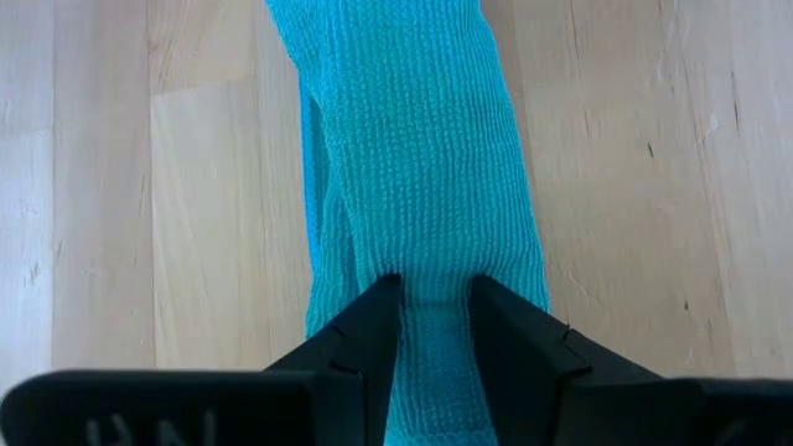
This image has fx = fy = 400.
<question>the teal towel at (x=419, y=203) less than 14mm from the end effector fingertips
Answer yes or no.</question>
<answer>no</answer>
